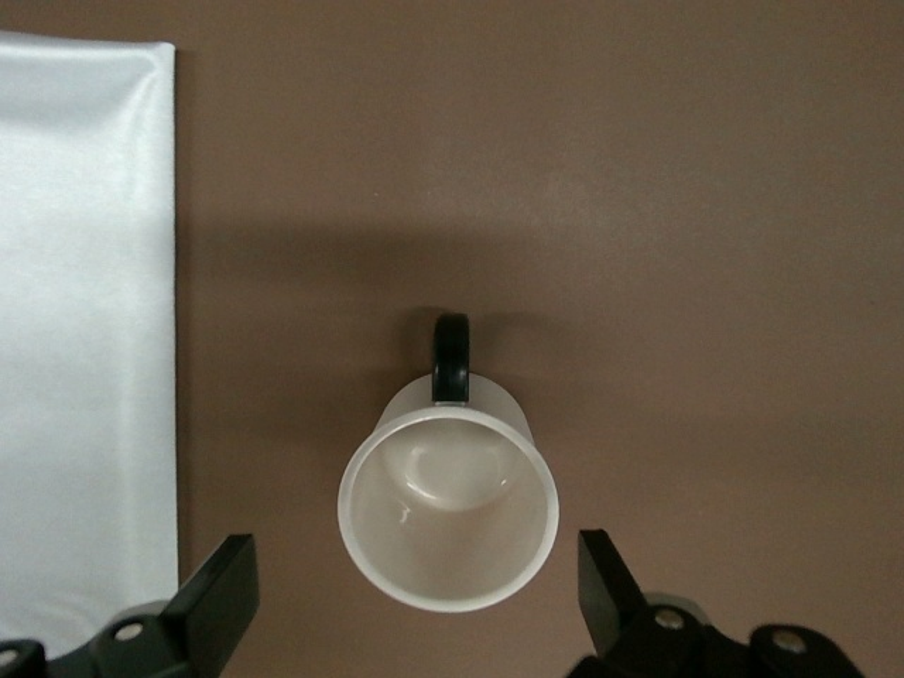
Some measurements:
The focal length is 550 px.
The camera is 303 mm above the table.
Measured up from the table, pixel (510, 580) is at 84 mm.
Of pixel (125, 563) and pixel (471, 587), pixel (471, 587) is higher.
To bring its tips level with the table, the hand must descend 154 mm.
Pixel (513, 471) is 16 mm above the table.
